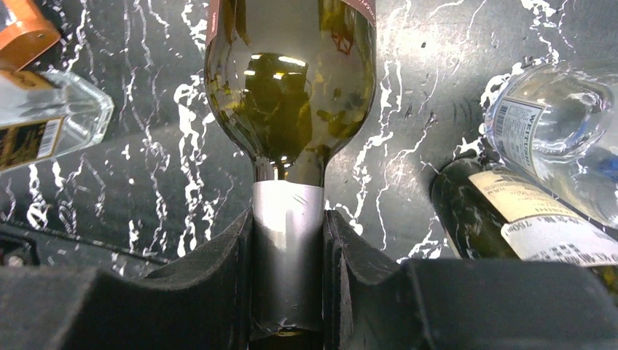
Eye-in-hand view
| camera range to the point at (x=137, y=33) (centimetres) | 30.2 |
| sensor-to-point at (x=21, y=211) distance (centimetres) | 39.9 |
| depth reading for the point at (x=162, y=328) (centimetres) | 5.1 |
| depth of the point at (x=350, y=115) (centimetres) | 12.1 |
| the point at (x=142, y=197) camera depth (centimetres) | 36.3 |
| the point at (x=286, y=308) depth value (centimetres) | 10.9 |
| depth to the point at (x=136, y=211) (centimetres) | 37.1 |
